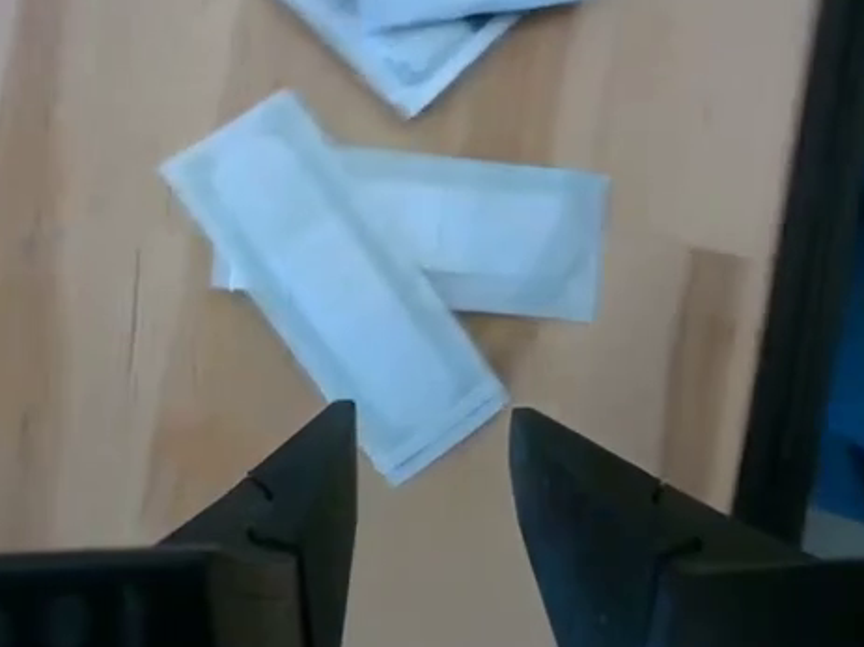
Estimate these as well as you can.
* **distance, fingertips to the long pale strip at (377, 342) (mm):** 34
